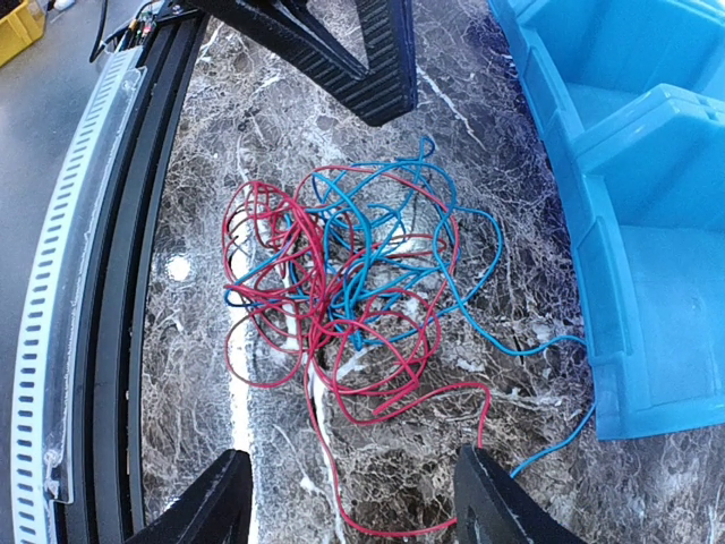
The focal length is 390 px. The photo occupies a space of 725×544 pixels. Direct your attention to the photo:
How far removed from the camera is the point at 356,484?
0.600 ft

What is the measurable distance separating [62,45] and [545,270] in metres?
0.678

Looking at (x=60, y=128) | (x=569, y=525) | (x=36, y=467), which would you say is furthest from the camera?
(x=60, y=128)

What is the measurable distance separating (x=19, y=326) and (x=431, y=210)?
324 millimetres

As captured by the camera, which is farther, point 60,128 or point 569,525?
point 60,128

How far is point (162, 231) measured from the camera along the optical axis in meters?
0.252

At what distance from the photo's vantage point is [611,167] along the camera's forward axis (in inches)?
6.94

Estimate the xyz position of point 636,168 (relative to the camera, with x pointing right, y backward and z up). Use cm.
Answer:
(16.1, -17.4, 5.9)

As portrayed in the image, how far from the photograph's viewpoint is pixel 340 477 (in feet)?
0.607

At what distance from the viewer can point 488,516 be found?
7.2cm

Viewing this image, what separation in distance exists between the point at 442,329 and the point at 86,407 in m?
0.233

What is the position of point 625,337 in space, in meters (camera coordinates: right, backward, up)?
(0.129, -0.150, -0.030)

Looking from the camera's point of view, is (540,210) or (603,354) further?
(540,210)

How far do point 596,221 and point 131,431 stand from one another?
29.2 cm

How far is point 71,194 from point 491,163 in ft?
1.126

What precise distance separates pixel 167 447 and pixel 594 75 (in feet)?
1.435

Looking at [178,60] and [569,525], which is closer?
[569,525]

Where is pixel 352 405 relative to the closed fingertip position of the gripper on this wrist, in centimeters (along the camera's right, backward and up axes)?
(0.0, -10.7, -1.9)

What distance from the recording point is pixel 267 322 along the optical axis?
0.221 meters

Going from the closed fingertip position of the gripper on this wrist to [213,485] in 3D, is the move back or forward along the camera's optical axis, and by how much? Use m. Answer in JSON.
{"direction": "back", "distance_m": 0.020}

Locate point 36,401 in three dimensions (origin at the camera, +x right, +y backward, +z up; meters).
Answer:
(-0.224, -0.203, -0.092)

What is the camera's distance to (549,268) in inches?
8.81

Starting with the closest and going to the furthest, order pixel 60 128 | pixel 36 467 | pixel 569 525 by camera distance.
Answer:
1. pixel 569 525
2. pixel 36 467
3. pixel 60 128

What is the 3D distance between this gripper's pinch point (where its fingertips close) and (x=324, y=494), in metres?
0.110

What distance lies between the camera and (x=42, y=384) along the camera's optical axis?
0.208 metres

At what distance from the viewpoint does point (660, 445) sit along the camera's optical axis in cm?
17.2

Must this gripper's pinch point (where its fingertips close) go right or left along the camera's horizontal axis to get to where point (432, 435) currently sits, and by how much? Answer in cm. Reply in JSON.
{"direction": "right", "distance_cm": 4.2}
